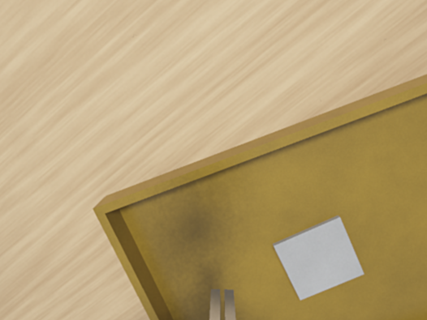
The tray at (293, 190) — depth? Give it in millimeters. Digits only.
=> 192
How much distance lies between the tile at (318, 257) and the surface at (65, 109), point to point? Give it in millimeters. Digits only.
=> 196
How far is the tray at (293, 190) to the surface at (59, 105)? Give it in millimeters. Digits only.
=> 162
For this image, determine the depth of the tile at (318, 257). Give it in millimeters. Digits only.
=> 200
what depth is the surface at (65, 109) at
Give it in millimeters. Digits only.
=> 181
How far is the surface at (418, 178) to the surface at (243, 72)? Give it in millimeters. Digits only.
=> 136
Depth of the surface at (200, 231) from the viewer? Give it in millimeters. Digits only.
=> 197
